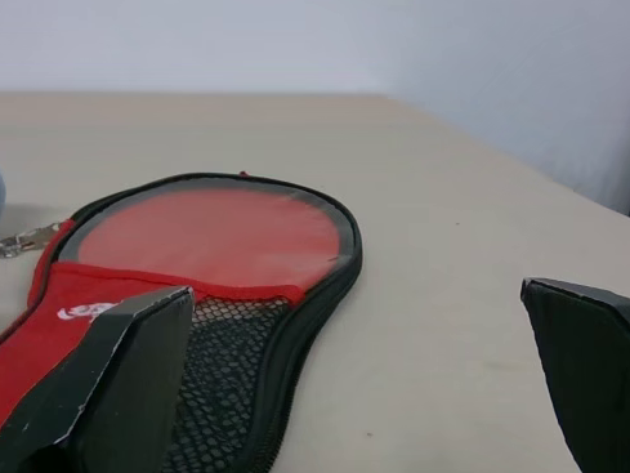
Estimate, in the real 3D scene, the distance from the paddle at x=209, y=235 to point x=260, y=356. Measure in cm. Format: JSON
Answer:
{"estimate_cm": 11.6}
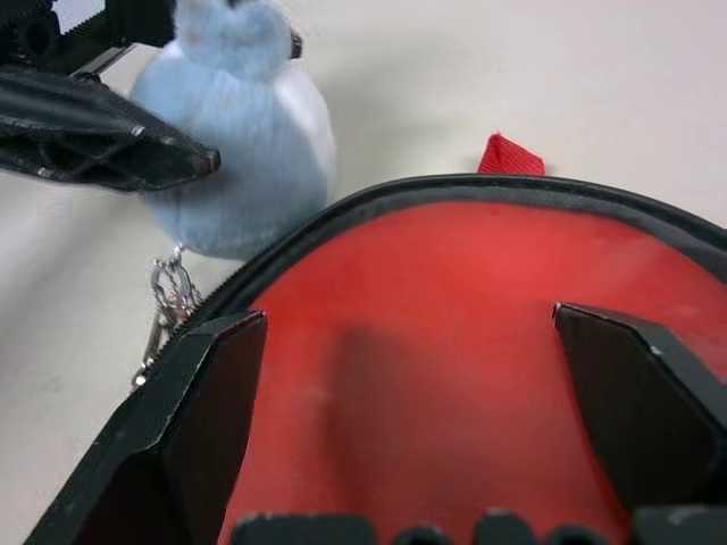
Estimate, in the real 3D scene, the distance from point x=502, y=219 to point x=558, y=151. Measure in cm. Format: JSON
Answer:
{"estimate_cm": 5.1}
